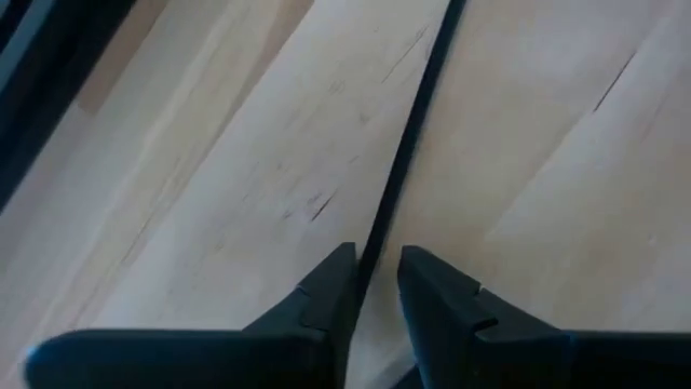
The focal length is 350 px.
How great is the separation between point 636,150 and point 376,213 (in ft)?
0.23

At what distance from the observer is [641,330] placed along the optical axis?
91 millimetres

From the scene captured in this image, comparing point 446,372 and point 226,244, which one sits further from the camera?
point 226,244

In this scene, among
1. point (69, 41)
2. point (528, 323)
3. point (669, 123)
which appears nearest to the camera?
point (528, 323)

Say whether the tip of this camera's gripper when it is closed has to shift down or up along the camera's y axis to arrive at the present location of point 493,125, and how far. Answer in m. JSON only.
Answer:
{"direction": "up", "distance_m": 0.039}

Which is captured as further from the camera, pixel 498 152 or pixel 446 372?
pixel 498 152

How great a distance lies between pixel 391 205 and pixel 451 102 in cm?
3.3

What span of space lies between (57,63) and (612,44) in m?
0.16

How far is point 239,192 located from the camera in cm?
10.8

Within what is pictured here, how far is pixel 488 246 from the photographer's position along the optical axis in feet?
0.32

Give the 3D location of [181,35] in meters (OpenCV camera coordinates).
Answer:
(-0.052, -0.051, 0.109)

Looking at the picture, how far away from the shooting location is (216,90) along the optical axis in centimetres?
10.8

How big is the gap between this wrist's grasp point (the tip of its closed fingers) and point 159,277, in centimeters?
7.2

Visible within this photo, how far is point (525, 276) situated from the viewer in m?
0.10

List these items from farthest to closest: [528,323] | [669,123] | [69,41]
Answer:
[69,41], [669,123], [528,323]

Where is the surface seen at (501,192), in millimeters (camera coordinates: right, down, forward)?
(42, -1, 96)

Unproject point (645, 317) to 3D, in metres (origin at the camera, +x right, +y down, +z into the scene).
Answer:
(0.079, 0.032, 0.091)

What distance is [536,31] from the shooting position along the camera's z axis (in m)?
0.09

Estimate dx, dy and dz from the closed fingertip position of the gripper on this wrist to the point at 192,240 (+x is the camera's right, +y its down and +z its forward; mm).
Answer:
(-59, -5, 1)

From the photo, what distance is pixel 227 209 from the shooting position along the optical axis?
109mm

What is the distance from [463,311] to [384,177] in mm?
47

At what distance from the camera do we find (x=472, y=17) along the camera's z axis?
0.311ft

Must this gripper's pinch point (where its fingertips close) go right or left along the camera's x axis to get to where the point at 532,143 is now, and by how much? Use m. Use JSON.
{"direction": "right", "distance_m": 0.040}

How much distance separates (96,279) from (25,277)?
28mm

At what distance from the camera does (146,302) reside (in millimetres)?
114

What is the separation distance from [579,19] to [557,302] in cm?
7.5

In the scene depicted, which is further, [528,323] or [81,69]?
[81,69]
